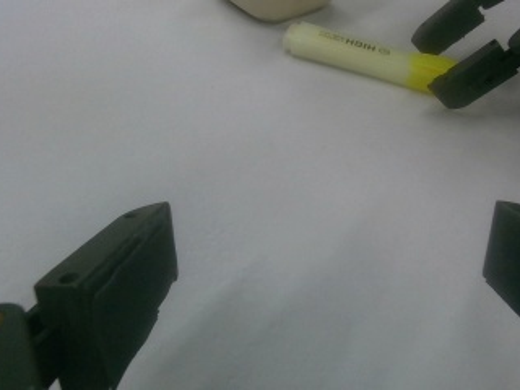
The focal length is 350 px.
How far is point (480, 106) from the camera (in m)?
0.219
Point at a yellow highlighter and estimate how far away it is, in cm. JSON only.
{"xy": [408, 69], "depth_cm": 21.4}
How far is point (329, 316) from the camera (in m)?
0.131
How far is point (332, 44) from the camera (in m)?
0.219
